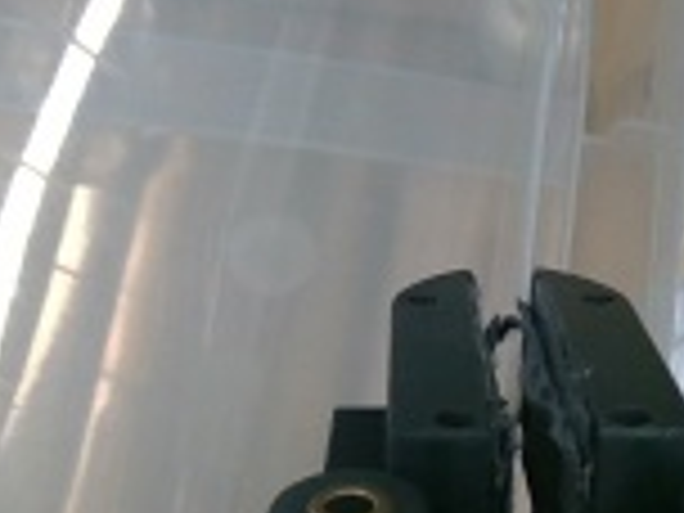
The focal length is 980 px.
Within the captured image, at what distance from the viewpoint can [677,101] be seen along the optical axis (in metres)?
0.202

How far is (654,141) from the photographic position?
0.200 metres

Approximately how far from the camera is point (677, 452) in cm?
7.8

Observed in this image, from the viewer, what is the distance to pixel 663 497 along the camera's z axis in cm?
7.8
